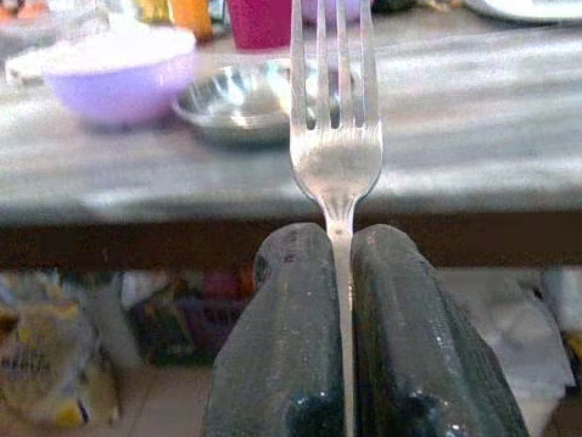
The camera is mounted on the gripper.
Prompt: What is the range offset of the spot at (549, 123) behind the fork near (336, 160) in centimeters? Answer in a sentence.
Response: My estimate is 23.9 cm.

Prompt: What depth does the camera see the spot at (89, 203) at in centimeters? Answer in a sentence.
Response: The spot at (89, 203) sits about 33.7 cm away.

Prompt: Let me know the depth of the spot at (196, 317). I need it in centimeters. Tell me briefly.
Response: Depth: 103.7 cm.

